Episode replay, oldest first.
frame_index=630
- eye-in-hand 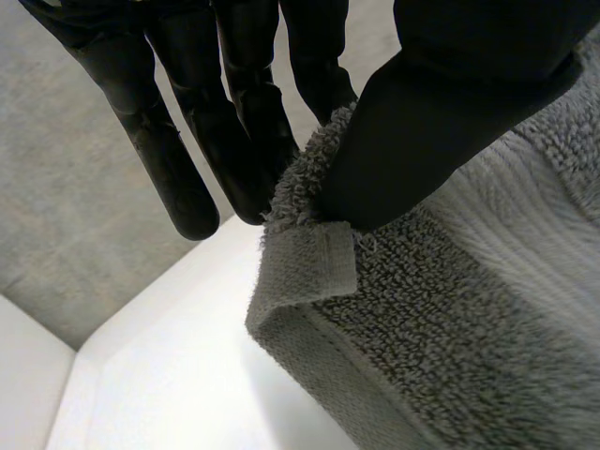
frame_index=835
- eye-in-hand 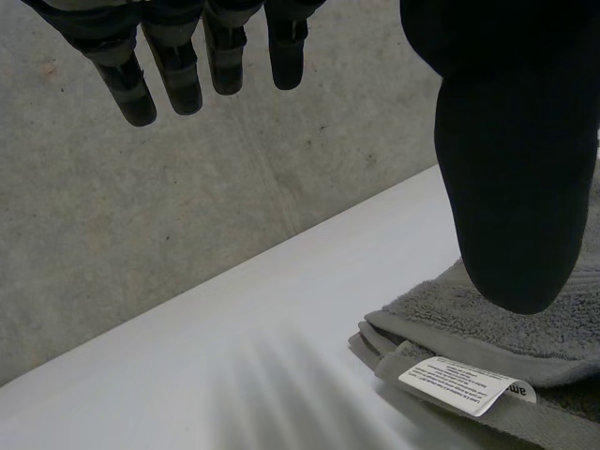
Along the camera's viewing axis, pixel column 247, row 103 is 655 mm out.
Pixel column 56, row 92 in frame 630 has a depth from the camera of 523 mm.
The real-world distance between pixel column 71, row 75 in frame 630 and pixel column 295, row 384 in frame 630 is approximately 541 mm.
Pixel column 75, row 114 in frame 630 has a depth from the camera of 538 mm.
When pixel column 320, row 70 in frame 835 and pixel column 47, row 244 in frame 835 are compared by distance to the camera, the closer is pixel column 47, row 244 in frame 835.
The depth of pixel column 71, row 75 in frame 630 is 525 mm.
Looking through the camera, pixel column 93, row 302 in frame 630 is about 599 mm away.
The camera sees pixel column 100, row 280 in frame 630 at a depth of 597 mm.
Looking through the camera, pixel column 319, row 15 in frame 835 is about 678 mm away.
